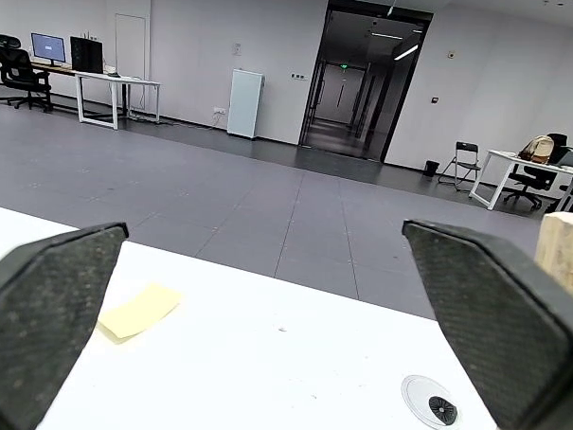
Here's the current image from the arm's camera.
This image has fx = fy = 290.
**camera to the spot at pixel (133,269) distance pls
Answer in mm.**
~390 millimetres.

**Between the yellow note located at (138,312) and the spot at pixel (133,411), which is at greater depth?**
The yellow note located at (138,312).

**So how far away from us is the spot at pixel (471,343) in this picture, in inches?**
~2.6 inches.

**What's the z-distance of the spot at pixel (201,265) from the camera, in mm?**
~429 millimetres.

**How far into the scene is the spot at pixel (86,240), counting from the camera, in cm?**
~7.5 centimetres.

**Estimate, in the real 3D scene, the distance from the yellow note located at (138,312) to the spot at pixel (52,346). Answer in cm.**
~29.9 centimetres.

